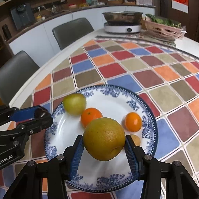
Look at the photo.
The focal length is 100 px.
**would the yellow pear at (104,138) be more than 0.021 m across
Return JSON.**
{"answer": true}

